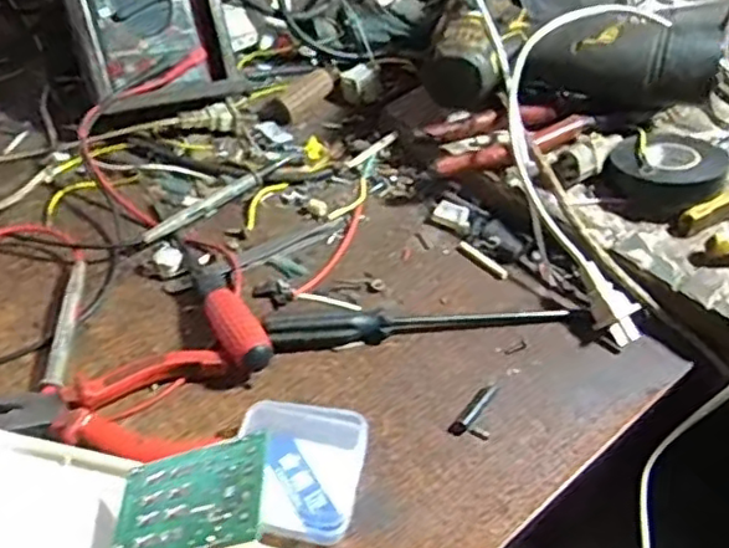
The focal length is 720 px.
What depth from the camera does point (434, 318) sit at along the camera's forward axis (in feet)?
1.438

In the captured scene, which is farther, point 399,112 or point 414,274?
point 399,112

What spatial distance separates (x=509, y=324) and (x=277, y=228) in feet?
0.565

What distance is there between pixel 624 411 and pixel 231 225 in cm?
28.3

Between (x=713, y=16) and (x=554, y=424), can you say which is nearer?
(x=554, y=424)

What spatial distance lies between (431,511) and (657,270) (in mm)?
212

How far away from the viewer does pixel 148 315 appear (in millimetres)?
438

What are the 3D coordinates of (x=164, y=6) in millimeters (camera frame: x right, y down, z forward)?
(-151, -198, 562)

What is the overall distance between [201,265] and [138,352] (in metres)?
0.073

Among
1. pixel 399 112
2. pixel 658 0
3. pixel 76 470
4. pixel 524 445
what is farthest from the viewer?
pixel 658 0

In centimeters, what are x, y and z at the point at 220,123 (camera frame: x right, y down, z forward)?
(-11.1, -11.3, 56.4)

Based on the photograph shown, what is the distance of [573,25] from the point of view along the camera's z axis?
524 millimetres

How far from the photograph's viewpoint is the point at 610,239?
0.472m

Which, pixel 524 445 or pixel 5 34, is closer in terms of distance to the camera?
pixel 524 445

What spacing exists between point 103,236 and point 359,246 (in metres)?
0.172

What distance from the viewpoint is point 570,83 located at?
54.8cm

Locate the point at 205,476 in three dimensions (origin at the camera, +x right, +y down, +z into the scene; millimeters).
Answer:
(-71, 90, 311)

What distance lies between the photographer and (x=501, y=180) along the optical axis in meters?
0.511

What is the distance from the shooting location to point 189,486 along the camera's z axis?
1.022 ft

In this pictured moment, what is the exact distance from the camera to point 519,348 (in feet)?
1.433

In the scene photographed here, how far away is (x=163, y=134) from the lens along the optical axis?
0.563m

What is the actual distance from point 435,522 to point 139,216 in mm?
287

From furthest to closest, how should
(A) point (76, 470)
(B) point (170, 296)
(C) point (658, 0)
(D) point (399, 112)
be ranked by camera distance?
(C) point (658, 0) → (D) point (399, 112) → (B) point (170, 296) → (A) point (76, 470)
